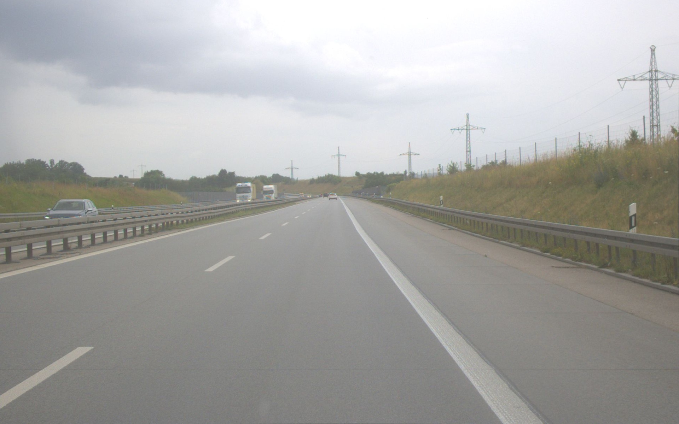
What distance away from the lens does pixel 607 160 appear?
42.4 metres

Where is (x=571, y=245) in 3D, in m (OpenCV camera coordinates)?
(5.89, 0.93, 30.53)

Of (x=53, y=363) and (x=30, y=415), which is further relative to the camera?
(x=53, y=363)

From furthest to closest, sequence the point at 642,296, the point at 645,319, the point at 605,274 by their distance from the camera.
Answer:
the point at 605,274
the point at 642,296
the point at 645,319

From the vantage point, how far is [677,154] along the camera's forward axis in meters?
33.5

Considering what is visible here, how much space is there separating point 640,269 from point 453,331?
1003 centimetres

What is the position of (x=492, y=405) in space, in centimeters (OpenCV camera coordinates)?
(113, 142, 878)

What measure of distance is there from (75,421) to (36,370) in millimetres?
2480

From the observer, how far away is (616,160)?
39.4m

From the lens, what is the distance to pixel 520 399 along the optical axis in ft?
29.6

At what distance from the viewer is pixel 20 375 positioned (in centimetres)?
1006

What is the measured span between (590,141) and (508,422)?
3888 cm

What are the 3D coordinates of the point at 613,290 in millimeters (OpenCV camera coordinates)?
(4407, 1310, 19328)

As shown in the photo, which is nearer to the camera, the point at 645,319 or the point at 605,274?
the point at 645,319

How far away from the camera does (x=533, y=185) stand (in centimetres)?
5527

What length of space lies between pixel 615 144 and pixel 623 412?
36.2m

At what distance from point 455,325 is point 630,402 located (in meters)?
5.20

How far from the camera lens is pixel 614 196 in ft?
118

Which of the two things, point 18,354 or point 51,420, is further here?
point 18,354

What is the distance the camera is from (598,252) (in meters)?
25.7

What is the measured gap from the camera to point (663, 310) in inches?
634

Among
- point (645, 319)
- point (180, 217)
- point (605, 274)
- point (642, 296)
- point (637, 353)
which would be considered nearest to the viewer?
point (637, 353)

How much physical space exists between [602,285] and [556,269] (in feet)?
14.9
